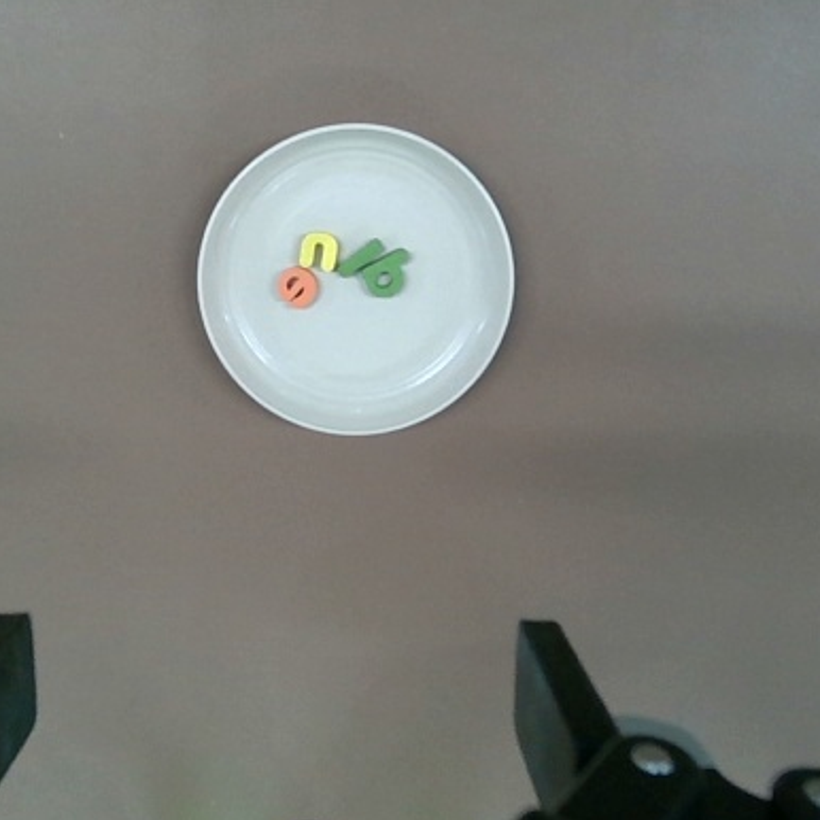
the plate at (438, 347) lateral position vs fingertips: 8.2cm right
forward distance from the fingertips along the tool axis to the plate at (438, 347): 38.3cm
